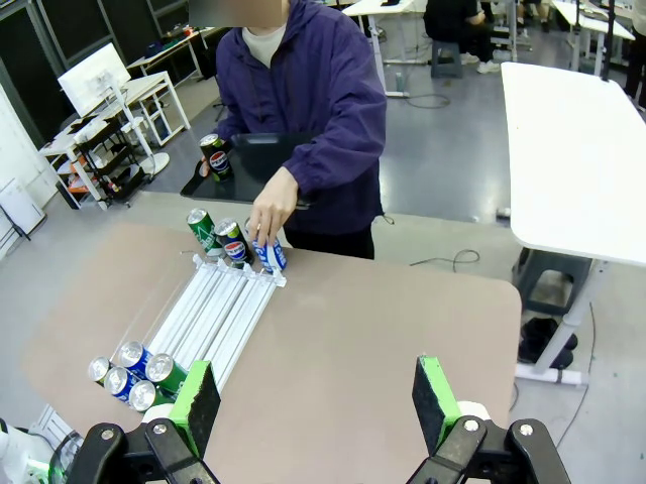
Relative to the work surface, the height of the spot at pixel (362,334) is 0 cm.
